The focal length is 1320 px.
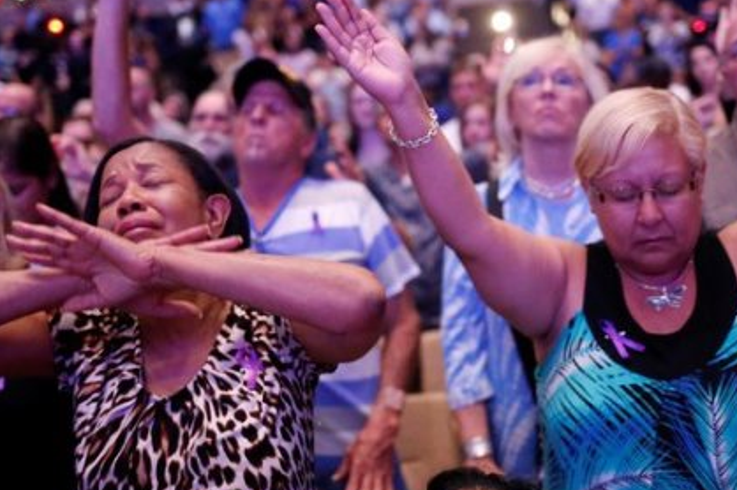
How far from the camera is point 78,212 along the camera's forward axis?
3.15 meters

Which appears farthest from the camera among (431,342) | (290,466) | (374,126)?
(374,126)

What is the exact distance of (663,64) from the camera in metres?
4.83

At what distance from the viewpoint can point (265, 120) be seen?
289cm

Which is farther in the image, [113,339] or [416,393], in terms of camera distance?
[416,393]

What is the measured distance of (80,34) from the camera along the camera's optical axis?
1541cm

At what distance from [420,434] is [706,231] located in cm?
131

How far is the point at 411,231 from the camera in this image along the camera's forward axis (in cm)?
388

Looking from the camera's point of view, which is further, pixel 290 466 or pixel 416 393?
pixel 416 393

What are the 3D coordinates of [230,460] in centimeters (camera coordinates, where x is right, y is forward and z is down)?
(-17, 165, 27)

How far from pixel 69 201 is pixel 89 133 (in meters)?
2.01

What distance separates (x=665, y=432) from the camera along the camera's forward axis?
1758 millimetres

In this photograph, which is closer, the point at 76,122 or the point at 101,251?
the point at 101,251

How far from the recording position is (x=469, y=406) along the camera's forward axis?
2.55m

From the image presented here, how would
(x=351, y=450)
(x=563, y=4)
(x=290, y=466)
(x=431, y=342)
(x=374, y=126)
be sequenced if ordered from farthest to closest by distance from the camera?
(x=563, y=4) > (x=374, y=126) > (x=431, y=342) > (x=351, y=450) > (x=290, y=466)

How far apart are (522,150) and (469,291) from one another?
333mm

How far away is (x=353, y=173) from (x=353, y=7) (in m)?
2.50

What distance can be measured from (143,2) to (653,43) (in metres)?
8.13

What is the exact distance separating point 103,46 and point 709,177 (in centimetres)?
121

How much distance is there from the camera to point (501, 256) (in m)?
1.83

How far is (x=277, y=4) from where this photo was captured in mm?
15979

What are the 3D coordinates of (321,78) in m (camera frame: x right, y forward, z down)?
(-0.37, 10.48, -1.31)

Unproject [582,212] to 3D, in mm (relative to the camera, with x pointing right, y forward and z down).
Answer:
(426, 2611, -65)
